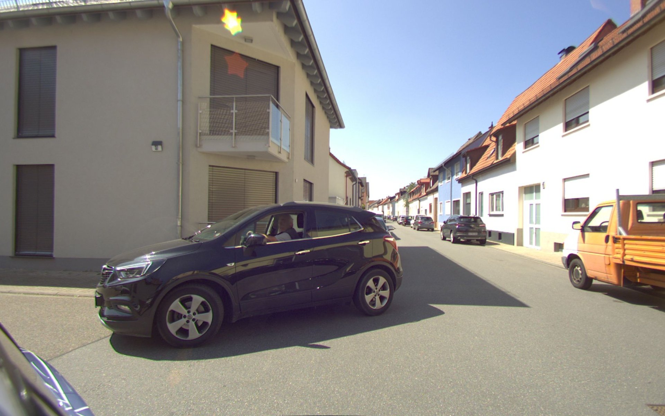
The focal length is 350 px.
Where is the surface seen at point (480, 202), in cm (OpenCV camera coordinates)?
(1058, -26, 2390)

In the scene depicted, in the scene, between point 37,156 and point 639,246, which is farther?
point 37,156

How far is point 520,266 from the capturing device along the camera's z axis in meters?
10.8

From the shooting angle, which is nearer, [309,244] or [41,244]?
[309,244]

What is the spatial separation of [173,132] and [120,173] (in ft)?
5.29

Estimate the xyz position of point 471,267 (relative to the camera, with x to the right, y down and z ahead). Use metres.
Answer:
(4.26, 1.74, 10.22)

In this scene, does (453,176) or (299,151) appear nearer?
(299,151)

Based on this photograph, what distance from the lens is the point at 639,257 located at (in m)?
5.68

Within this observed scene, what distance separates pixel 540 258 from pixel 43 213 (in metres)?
16.0

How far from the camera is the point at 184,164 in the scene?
7943 millimetres

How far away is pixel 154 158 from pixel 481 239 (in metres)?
16.5

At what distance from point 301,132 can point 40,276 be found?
751cm

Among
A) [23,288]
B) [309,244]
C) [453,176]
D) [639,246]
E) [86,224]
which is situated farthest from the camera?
[453,176]

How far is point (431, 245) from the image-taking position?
18.4 metres

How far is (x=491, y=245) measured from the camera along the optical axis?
18.8 m

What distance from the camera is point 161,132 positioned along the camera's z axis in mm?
8016

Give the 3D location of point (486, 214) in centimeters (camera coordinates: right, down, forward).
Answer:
(1037, 49, 2246)

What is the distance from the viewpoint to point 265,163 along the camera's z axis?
30.1ft

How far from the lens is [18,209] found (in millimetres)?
8627

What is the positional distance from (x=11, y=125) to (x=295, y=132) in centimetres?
704

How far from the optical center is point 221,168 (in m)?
8.53

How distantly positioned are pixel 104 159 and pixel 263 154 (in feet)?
12.5

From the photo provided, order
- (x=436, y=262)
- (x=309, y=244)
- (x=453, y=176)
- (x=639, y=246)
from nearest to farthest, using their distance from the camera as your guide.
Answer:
(x=309, y=244) < (x=639, y=246) < (x=436, y=262) < (x=453, y=176)
